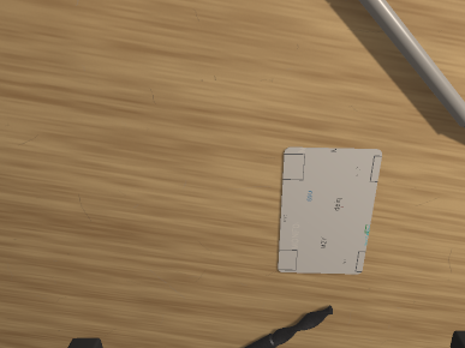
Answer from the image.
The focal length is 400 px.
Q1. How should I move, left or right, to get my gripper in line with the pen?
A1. Should be right.

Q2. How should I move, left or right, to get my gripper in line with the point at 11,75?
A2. Should be left.

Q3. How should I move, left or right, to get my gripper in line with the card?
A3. Should be right.

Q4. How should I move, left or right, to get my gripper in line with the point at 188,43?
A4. Should be left.

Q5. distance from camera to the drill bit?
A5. 27.5 cm from the camera.

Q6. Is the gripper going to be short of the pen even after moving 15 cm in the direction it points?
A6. Nope.

